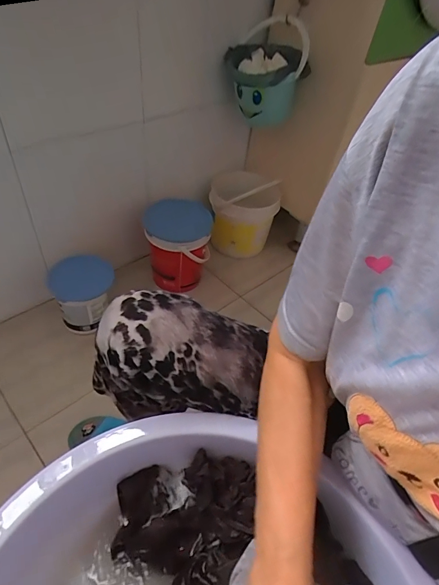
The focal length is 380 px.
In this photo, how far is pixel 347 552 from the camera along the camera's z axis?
0.401 m

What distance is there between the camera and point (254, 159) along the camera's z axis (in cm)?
99.4

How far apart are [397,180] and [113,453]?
1.183ft

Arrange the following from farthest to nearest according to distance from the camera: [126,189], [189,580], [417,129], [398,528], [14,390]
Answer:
[126,189] → [14,390] → [189,580] → [398,528] → [417,129]

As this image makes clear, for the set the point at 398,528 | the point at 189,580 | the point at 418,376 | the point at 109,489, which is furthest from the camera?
the point at 109,489

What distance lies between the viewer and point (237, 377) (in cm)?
41.4

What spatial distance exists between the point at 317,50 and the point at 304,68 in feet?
0.140

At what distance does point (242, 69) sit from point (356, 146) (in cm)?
76.4

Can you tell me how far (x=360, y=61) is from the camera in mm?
890

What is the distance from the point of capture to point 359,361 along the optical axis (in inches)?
10.64

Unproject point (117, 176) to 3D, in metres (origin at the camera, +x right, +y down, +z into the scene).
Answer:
(-0.278, -0.317, 1.031)

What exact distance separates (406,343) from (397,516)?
20.9 cm

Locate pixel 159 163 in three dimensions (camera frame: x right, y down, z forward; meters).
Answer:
(-0.177, -0.382, 1.113)

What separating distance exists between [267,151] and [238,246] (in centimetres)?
30.5

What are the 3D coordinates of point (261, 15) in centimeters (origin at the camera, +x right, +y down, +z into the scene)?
(9.8, -64.9, 88.2)

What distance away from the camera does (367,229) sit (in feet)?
0.773

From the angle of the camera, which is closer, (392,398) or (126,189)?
(392,398)

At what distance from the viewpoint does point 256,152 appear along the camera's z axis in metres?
0.981

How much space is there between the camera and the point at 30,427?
0.756m

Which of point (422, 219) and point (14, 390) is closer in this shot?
point (422, 219)

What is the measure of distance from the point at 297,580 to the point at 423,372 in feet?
0.609

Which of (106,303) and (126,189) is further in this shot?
(126,189)

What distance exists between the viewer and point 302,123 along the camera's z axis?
3.089ft
